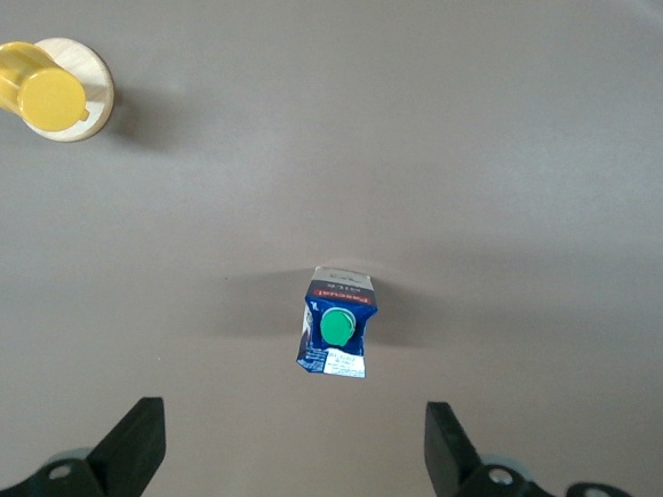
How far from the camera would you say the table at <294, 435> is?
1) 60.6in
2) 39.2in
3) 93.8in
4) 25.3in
4)

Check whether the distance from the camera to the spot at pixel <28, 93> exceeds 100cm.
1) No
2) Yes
1)

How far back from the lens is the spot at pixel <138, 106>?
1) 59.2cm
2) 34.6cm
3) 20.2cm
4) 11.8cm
1)

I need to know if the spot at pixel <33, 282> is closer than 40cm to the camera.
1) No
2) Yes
1)

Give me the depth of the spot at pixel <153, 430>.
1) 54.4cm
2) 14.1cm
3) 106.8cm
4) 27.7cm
2)

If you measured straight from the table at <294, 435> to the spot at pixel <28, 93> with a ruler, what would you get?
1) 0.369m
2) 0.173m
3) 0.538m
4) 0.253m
3)

